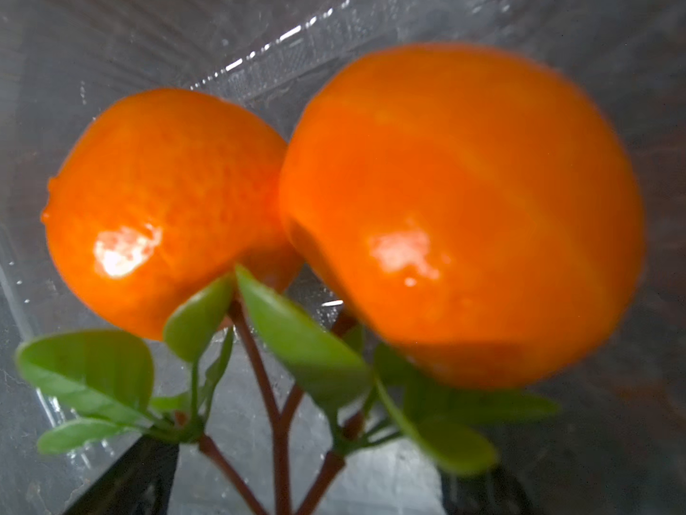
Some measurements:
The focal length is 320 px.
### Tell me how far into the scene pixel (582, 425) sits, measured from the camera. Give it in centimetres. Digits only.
9.1

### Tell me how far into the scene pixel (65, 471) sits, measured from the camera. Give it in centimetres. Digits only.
21.9

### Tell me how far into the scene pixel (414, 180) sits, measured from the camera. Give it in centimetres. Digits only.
6.0

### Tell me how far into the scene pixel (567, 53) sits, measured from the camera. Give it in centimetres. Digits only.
9.2

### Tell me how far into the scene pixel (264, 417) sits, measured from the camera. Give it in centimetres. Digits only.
13.7

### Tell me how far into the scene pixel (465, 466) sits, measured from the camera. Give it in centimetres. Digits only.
6.7

